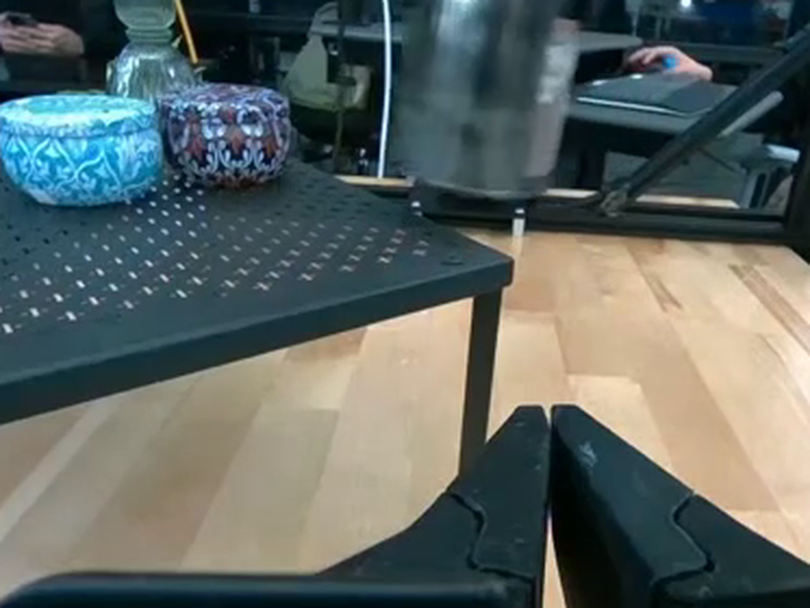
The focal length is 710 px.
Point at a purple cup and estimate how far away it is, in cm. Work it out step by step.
Location: (226, 133)
Edge pixels: (225, 85), (225, 185)
Size in the image = 185 − 85 = 100 px
Physical size ≈ 4.7 cm
Depth = focal length × physical size ÷ size in the image = 710 × 4.7 ÷ 100 = 33.4 cm
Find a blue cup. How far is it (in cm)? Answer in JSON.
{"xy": [83, 142], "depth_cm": 28.0}
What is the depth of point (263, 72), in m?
3.31
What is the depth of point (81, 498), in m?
0.33
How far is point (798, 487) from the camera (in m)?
0.37
